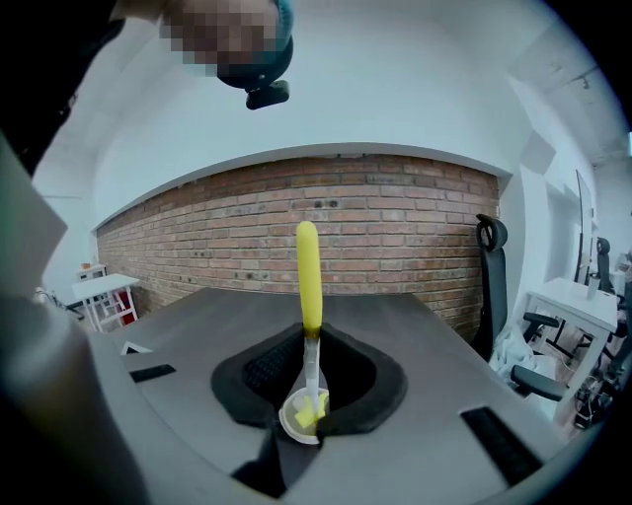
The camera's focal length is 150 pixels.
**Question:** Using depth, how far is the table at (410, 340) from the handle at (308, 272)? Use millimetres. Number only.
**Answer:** 464

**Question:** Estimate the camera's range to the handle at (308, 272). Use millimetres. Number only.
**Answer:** 96

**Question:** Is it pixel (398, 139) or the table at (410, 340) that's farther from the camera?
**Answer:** pixel (398, 139)

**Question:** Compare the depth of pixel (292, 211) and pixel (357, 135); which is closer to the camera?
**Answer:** pixel (357, 135)

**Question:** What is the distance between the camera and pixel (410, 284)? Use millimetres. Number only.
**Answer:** 673

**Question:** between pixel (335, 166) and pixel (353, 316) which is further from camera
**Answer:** pixel (335, 166)

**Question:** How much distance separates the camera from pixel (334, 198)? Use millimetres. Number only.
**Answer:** 677

